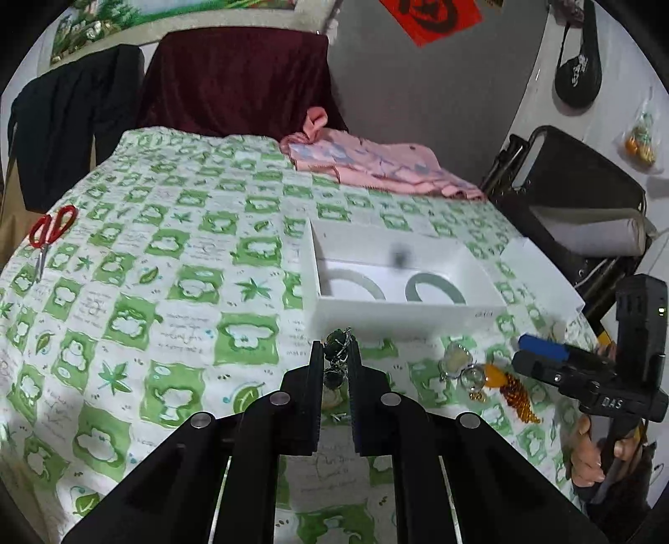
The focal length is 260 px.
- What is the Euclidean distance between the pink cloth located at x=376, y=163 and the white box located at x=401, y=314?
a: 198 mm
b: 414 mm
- b
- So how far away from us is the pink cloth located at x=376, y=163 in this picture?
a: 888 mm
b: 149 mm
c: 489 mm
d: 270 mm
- c
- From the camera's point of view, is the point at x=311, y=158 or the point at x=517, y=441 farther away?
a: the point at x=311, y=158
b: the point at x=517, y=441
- a
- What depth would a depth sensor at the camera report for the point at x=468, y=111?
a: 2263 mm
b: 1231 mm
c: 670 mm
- c
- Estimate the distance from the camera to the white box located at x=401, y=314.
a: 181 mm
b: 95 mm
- a
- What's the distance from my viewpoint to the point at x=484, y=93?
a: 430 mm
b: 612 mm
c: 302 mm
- b
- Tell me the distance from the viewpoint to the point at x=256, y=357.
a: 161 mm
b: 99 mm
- a
